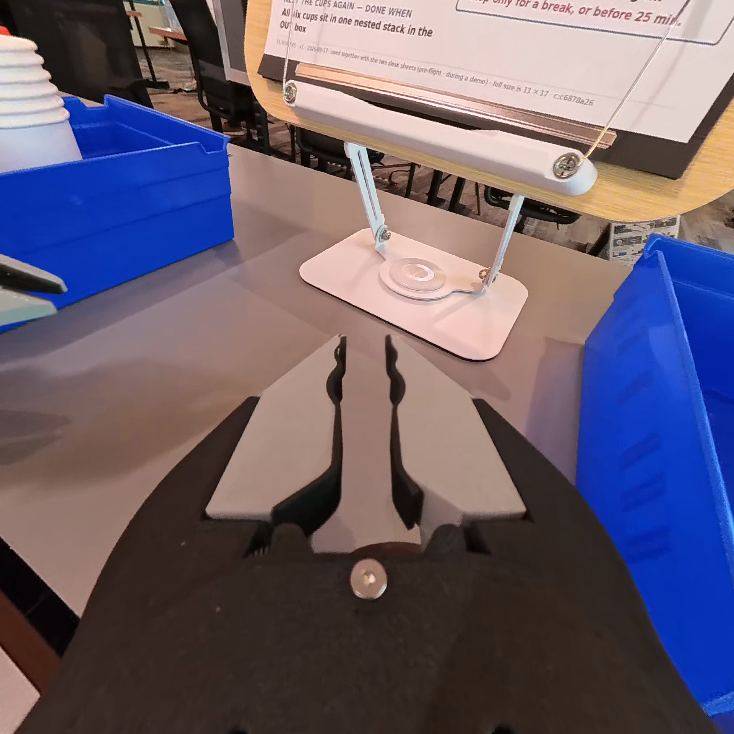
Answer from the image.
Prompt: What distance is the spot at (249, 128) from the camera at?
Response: Approx. 259.2 cm.

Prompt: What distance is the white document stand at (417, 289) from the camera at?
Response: Approx. 32.4 cm.

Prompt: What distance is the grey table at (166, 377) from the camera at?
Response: Approx. 22.8 cm.

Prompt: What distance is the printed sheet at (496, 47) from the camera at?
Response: Approx. 17.0 cm.

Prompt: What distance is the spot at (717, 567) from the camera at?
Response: Approx. 8.6 cm.

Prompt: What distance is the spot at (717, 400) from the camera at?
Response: Approx. 26.7 cm.

